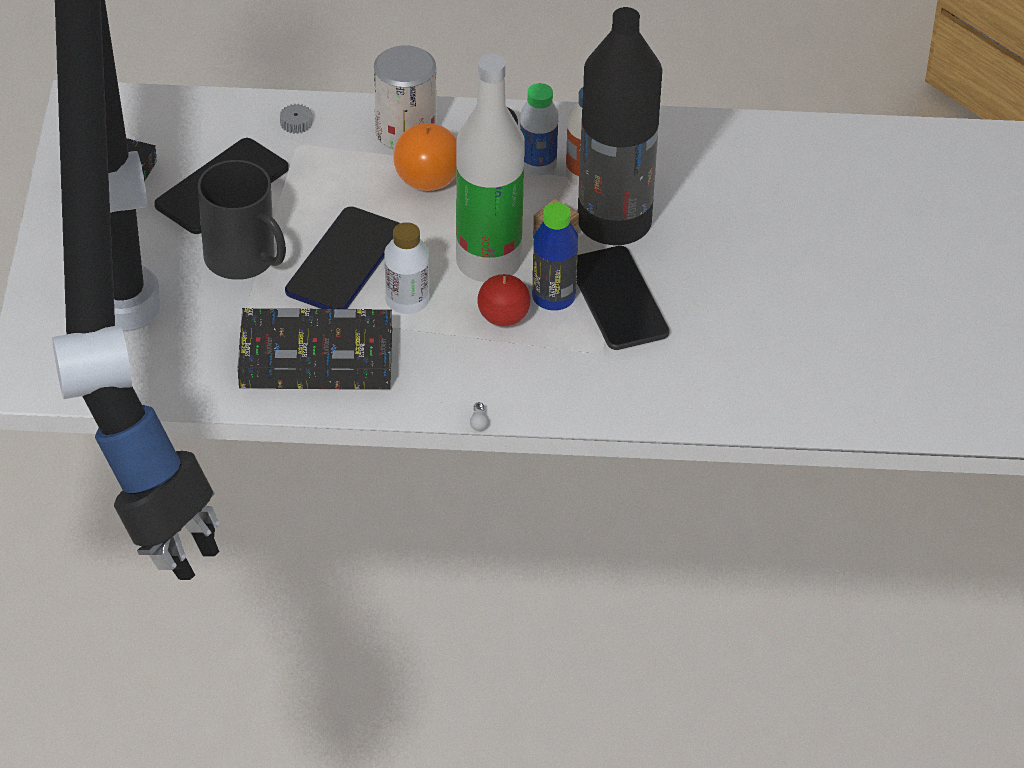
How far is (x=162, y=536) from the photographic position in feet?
9.795

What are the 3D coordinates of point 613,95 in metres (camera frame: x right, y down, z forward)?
(0.113, -0.321, 3.351)

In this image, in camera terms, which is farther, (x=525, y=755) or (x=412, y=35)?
(x=412, y=35)

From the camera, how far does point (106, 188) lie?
3.049m

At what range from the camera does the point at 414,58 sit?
357.2 centimetres

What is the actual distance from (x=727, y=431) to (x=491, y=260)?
34.8cm

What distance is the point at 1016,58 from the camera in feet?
15.836

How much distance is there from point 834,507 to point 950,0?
0.958 metres

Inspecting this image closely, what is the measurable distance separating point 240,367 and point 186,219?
275mm

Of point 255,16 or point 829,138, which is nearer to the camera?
point 829,138

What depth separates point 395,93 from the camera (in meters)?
3.553

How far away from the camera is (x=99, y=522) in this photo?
4349 millimetres

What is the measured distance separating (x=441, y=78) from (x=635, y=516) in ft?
3.273

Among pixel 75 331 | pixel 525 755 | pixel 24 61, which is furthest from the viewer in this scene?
pixel 24 61

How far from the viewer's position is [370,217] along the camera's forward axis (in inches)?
139.07

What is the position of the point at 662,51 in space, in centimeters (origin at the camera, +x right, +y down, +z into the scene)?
(25.3, -56.0, 507.4)

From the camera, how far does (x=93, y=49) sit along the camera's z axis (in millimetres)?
3126
